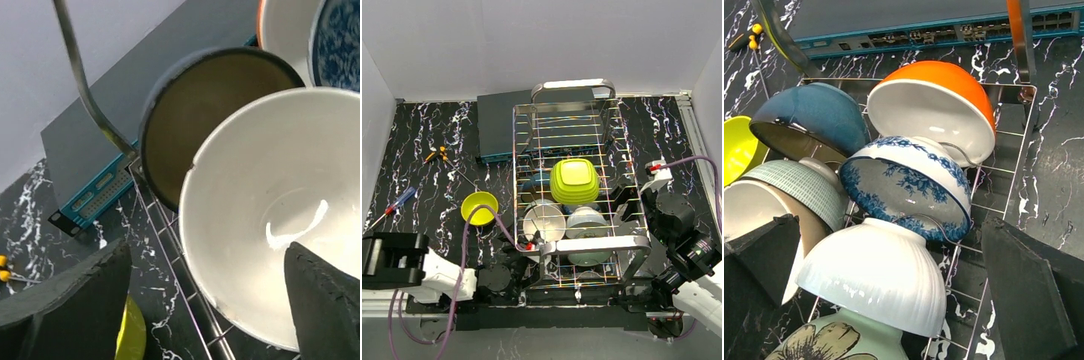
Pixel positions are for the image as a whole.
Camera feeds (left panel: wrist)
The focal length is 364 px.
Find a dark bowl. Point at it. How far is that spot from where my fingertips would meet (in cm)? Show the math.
Where the fingertips would meet: at (206, 248), depth ≈ 14.9 cm
Dark bowl: at (215, 108), depth ≈ 25.1 cm
Ahead = object depth - fingertip depth = 25.1 - 14.9 = 10.2 cm
Right of the fingertips ≈ 0.5 cm
Down from the fingertips ≈ -8.4 cm
Total distance = √(ahead² + right² + down²) = √(10.2² + 0.5² + (-8.4)²) = 13.2 cm
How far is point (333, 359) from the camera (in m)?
0.090
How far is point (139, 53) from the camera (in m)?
0.620
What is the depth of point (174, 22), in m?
0.622
